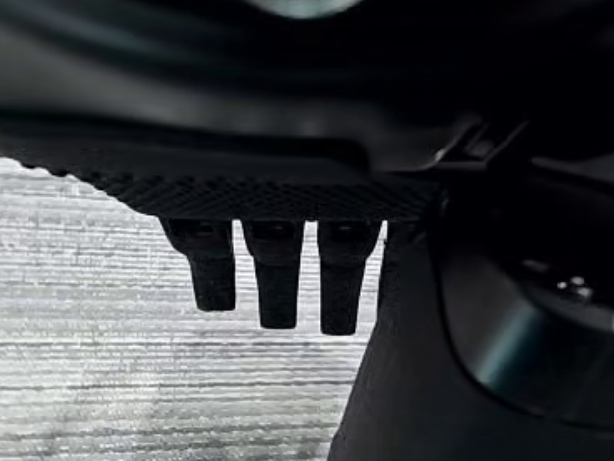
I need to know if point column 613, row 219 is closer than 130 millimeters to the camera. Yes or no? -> yes
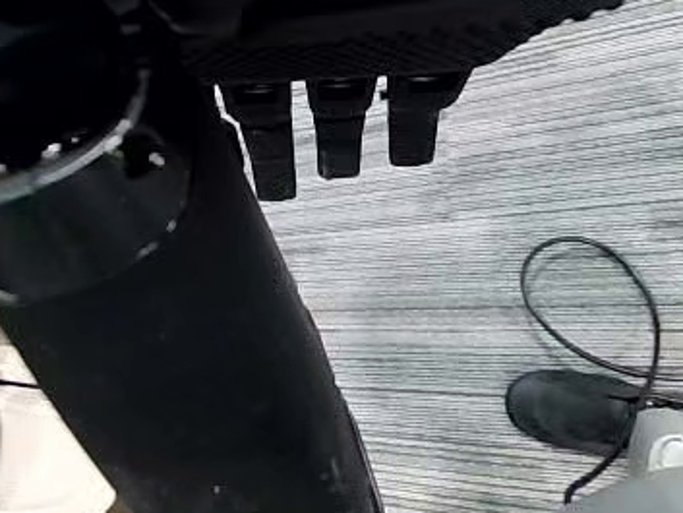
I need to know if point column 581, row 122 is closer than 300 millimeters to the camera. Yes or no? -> no
